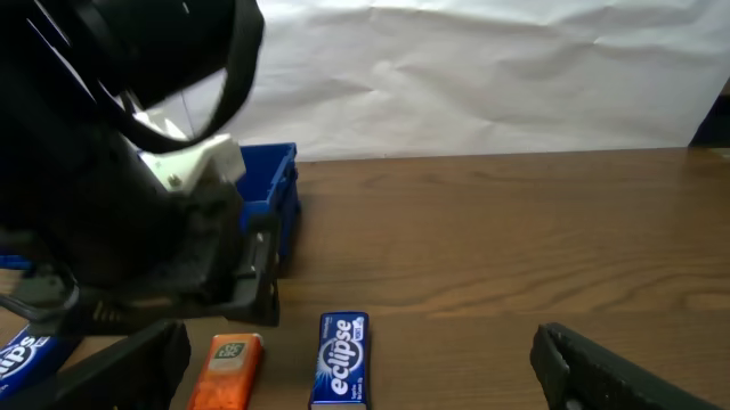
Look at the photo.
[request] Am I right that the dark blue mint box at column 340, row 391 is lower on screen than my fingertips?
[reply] Yes.
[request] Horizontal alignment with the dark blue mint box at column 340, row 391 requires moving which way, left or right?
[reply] To bring the tool in line with the dark blue mint box at column 340, row 391, nudge it left.
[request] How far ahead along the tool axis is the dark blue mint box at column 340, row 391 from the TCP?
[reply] The along-axis distance from the fingertips to the dark blue mint box at column 340, row 391 works out to 8.3 centimeters.
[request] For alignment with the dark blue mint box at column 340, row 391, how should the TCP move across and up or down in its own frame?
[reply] In the tool frame, pointing the fingers straight at the dark blue mint box at column 340, row 391 calls for a shift of 1.6 centimeters to the left and 14.6 centimeters down.
